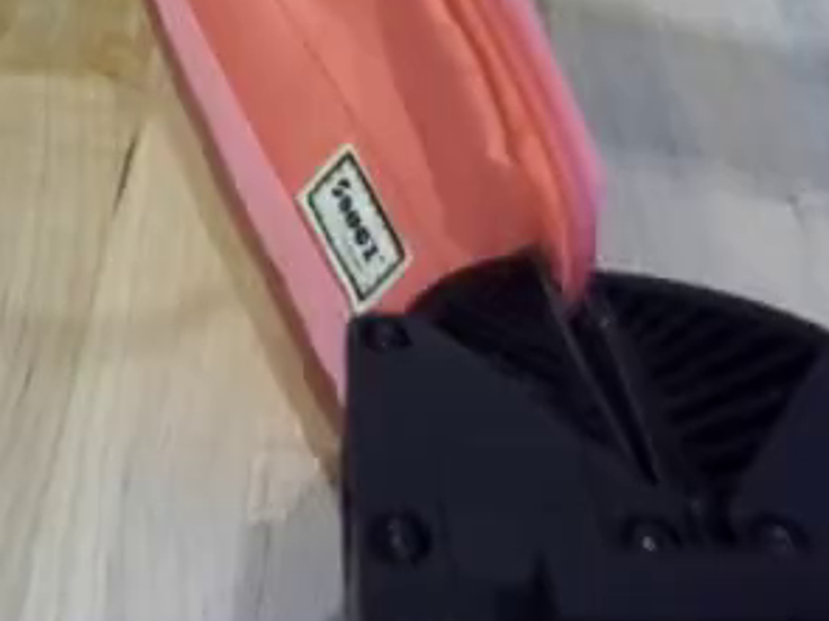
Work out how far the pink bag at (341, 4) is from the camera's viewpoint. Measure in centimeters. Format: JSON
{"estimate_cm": 22.3}
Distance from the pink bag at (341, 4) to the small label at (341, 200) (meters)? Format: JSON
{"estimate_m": 0.043}
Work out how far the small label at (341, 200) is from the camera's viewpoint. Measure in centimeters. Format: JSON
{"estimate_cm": 21.8}
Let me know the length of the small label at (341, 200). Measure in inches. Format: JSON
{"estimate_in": 1.2}
